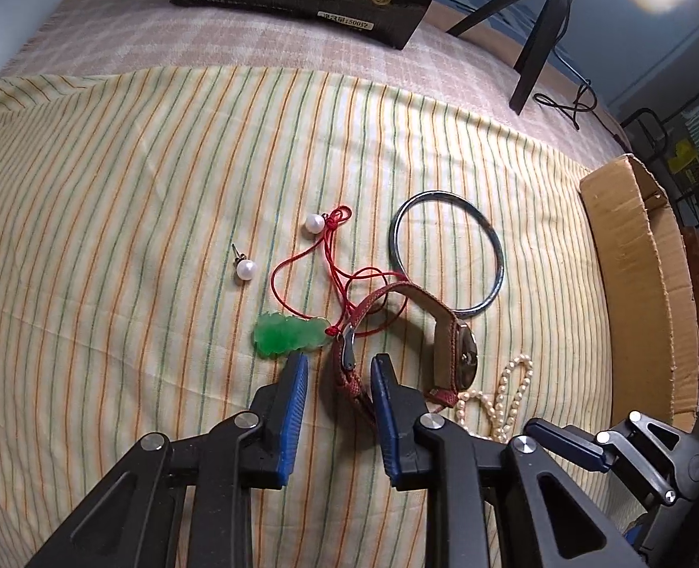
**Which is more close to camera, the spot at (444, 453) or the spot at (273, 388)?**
the spot at (444, 453)

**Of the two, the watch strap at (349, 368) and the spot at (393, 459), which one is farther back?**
the watch strap at (349, 368)

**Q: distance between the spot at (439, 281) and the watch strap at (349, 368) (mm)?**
approx. 67mm

